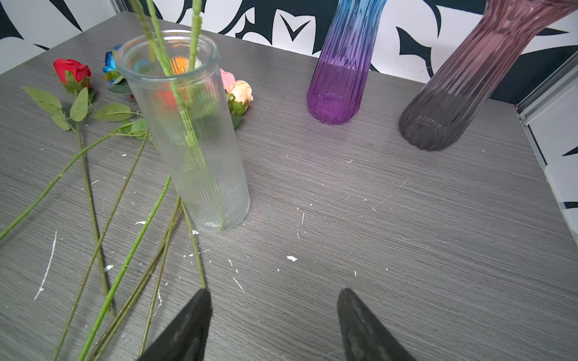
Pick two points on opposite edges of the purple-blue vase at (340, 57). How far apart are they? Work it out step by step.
Actual size ≈ 8.3 cm
Edges: (321, 52), (369, 65)
Size in pixels = sqrt((369 - 321)^2 + (65 - 52)^2) = 50 px
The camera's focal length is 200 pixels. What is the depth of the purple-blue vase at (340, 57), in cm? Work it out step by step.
Depth = focal length * actual size / size in pixels = 200 * 8.3 / 50 = 33.2 cm
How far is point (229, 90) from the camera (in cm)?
39.1
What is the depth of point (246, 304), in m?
0.237
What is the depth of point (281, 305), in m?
0.238
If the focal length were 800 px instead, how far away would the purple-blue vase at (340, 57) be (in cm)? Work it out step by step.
Depth = focal length * actual size / size in pixels = 800 * 8.3 / 50 = 132.8 cm
